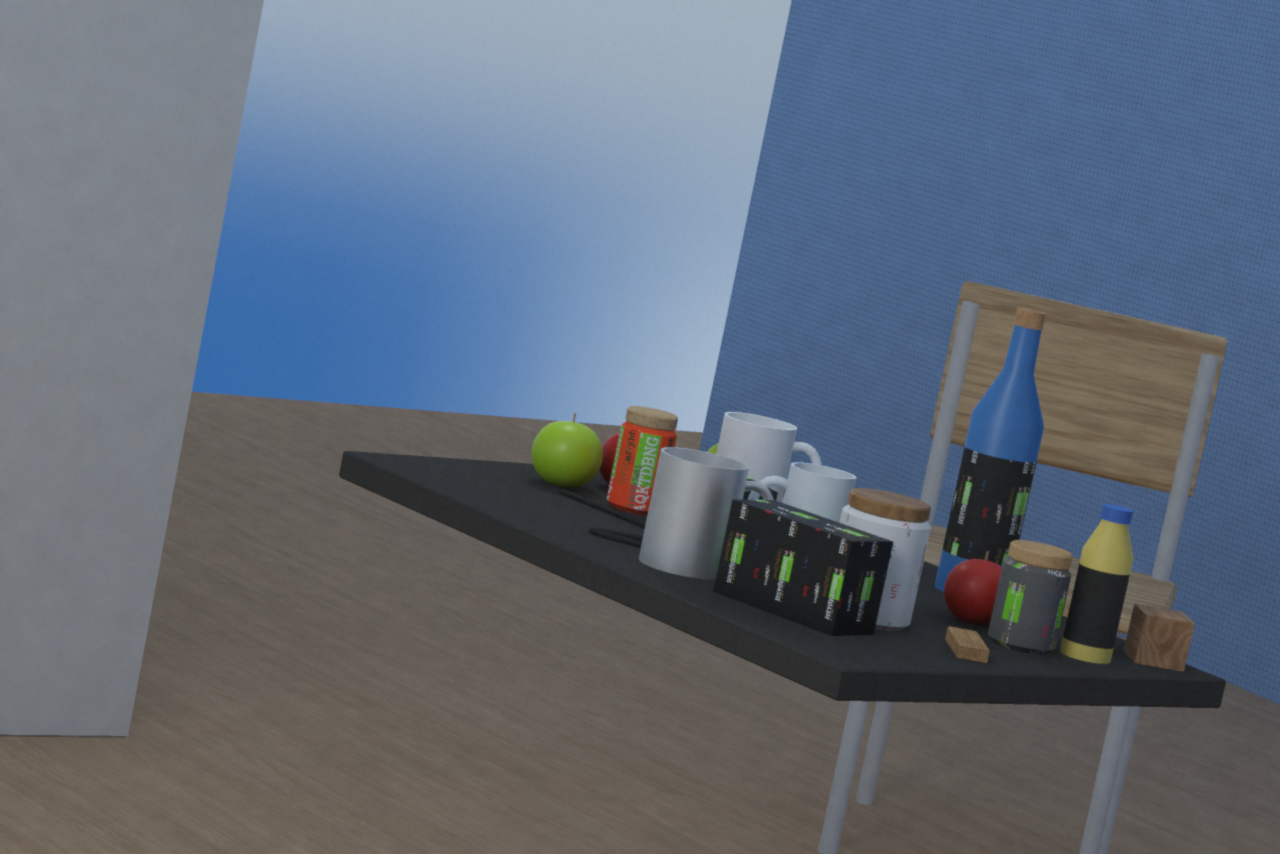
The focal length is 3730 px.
Prompt: distance from camera to the bottle seen at (1100, 589) in m?
Response: 3.62

Prompt: Guess how far the spot at pixel (621, 442) is from the lens. In m, please.
Response: 3.94

Prompt: Can you tell if the jar seen at (639, 457) is more than 2.4 meters away from the camera? Reply YES or NO.
Response: YES.

Prompt: What distance separates the box seen at (803, 567) from the camera in m?
Response: 3.52

Prompt: How far from the camera would you say the spot at pixel (691, 670) is in m?
Response: 6.70

Prompt: the spot at pixel (1198, 183) or the spot at pixel (557, 425) nearer to camera
Response: spot at pixel (557, 425)

Prompt: Depth estimate for the spot at pixel (611, 489), please. In m, please.
Response: 3.95

